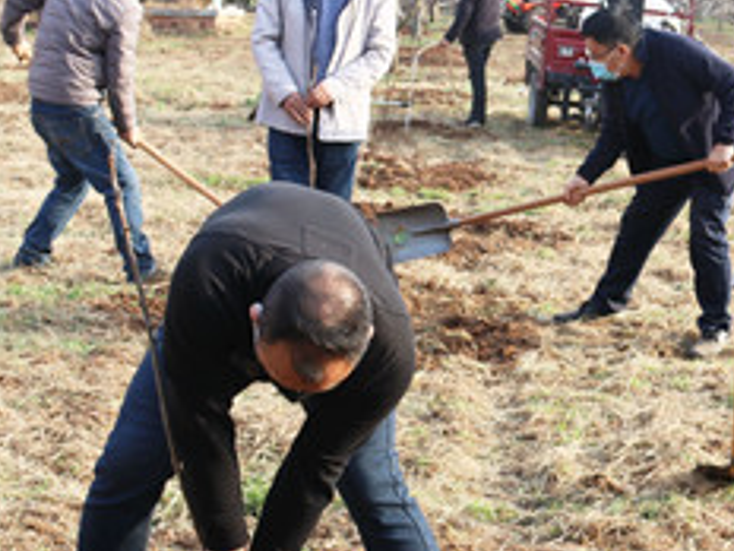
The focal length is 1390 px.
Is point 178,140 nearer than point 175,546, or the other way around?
point 175,546

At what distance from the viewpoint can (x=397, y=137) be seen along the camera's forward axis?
1256 centimetres

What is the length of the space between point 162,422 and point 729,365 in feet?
12.1

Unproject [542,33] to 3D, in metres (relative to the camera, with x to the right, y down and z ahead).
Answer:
(1.71, -2.35, 13.47)

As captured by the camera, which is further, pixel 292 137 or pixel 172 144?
pixel 172 144

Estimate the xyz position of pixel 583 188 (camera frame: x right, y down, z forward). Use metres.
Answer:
(0.91, -0.37, 5.78)

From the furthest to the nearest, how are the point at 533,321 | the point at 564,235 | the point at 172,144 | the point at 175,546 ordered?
1. the point at 172,144
2. the point at 564,235
3. the point at 533,321
4. the point at 175,546

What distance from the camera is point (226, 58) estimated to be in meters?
18.8

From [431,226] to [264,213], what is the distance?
3.14 metres

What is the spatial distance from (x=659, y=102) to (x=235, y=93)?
9443 millimetres

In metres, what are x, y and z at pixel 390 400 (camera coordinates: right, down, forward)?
(0.05, 0.24, 2.64)

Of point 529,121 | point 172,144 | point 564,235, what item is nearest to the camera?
point 564,235

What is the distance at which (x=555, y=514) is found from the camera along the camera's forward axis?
14.6 feet

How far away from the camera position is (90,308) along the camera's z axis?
6.71 m

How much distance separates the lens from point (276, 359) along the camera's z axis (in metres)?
2.36

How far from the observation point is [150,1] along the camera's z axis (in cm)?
2193

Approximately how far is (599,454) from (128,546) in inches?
88.5

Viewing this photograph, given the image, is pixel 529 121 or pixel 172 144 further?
pixel 529 121

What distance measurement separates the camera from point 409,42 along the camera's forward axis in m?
23.8

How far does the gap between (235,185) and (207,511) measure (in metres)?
7.27

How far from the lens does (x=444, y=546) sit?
4.18 m

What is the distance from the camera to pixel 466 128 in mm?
13354

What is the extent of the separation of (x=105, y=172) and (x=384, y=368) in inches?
176
